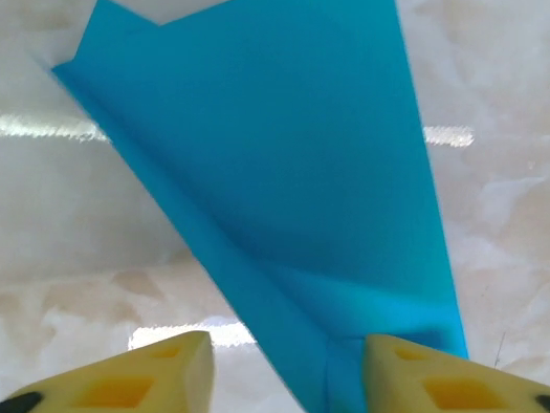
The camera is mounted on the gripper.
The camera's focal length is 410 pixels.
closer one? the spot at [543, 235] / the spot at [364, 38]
The spot at [364, 38]

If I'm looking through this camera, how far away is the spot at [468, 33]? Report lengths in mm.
Roughly 110 millimeters

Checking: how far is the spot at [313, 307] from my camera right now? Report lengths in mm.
Roughly 120 millimeters

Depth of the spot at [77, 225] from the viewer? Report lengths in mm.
Roughly 112 millimeters

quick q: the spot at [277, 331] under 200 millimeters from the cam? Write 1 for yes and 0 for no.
1

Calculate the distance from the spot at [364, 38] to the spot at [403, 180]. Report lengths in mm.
Roughly 39 millimeters

